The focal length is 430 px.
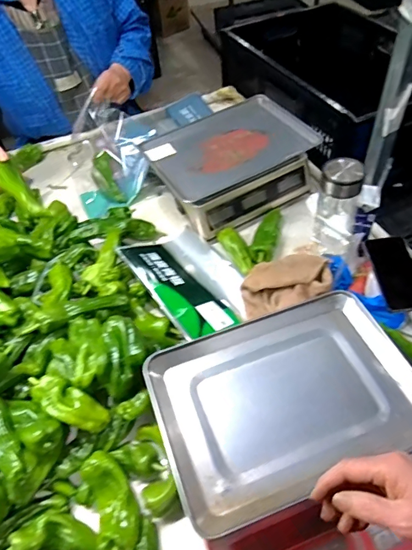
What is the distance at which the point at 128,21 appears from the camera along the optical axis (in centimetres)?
107.4

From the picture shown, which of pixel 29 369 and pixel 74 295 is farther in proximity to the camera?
pixel 74 295

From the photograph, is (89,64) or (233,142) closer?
(233,142)

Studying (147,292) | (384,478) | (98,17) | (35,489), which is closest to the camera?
(384,478)

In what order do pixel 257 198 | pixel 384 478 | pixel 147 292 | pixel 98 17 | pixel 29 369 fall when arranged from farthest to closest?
pixel 98 17 → pixel 257 198 → pixel 147 292 → pixel 29 369 → pixel 384 478

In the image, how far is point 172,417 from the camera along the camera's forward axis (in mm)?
542

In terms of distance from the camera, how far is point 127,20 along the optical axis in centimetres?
107.2

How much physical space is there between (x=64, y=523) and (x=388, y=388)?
0.444m

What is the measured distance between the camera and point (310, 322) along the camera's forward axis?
0.630 meters

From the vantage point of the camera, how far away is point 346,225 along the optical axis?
2.490 feet

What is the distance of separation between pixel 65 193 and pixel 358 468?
2.870 ft

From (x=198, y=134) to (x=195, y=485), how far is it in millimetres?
698

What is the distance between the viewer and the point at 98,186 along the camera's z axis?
100.1 cm

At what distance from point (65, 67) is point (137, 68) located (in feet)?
0.557

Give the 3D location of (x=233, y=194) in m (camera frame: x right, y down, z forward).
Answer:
(0.054, -0.160, 0.859)

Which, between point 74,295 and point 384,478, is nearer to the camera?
point 384,478

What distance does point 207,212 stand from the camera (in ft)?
2.753

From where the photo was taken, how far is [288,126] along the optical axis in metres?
0.914

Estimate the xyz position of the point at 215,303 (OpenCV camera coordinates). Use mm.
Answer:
(16, 50, 757)

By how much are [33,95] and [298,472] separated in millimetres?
977

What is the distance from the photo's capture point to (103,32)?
40.88 inches

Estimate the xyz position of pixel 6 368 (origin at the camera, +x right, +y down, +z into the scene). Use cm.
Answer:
(-28.9, 13.6, 62.3)

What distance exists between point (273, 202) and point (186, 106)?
49.3 cm
